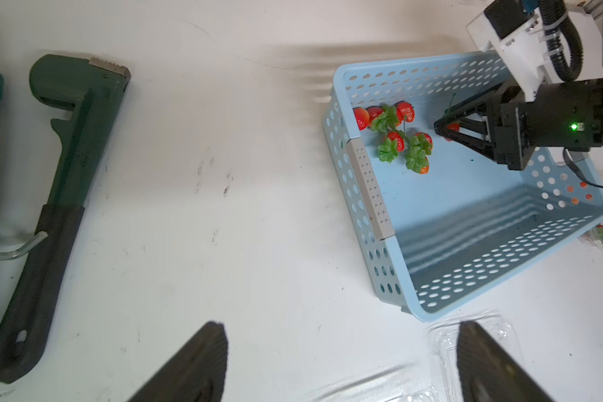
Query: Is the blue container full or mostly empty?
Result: Mostly empty
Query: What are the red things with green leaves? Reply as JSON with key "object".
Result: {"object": "strawberries"}
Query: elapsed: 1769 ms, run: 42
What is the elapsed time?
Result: The elapsed time is 1769 ms.
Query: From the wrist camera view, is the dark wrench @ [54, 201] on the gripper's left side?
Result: Yes.
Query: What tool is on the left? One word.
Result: Wrench
